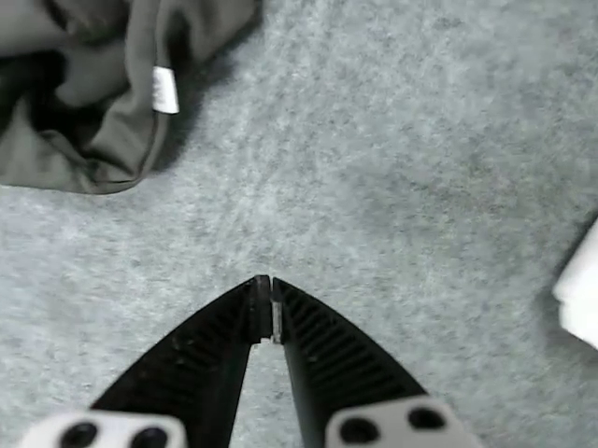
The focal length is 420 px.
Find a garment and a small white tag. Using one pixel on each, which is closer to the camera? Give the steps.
Garment: pixel (84, 131), depth ≈ 17.7 cm
Small white tag: pixel (164, 84), depth ≈ 14.7 cm
Comparison: 14.7 < 17.7
Answer: small white tag
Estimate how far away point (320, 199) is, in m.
0.189
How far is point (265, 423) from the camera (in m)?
0.214
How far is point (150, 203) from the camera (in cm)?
19.3
